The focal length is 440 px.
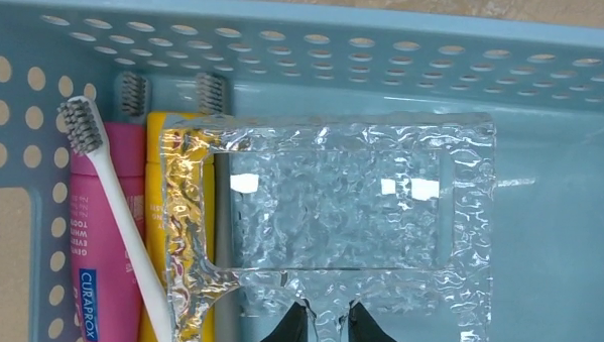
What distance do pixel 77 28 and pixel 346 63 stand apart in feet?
0.319

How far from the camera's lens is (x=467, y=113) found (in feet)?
0.656

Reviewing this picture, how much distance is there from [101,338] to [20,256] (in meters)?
0.082

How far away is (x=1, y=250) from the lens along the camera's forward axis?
23.7cm

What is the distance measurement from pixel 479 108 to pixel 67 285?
206mm

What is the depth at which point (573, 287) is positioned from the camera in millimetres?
202

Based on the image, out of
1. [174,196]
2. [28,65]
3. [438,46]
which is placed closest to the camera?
[438,46]

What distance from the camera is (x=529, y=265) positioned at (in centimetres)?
20.4

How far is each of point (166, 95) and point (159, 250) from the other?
3.05 inches

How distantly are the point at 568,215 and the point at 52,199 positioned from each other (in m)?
0.233

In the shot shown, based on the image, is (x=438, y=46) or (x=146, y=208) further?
(x=146, y=208)

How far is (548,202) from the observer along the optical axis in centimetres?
20.3

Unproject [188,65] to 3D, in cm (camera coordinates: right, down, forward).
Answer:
(-5.0, -4.6, 20.1)

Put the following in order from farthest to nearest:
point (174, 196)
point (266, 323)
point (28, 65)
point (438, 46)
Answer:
point (266, 323) → point (174, 196) → point (28, 65) → point (438, 46)

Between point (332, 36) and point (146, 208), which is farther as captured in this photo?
point (146, 208)

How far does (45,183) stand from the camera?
182mm

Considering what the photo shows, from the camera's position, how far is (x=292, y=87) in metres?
0.215

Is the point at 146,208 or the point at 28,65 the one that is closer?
the point at 28,65

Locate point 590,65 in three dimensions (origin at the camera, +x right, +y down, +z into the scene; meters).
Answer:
(0.097, -0.036, 0.141)

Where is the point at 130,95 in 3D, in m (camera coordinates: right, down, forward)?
(-0.079, -0.035, 0.212)

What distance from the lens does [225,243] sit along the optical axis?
209 mm

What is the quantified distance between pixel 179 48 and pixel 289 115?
6.1 cm

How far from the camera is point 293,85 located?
214 millimetres
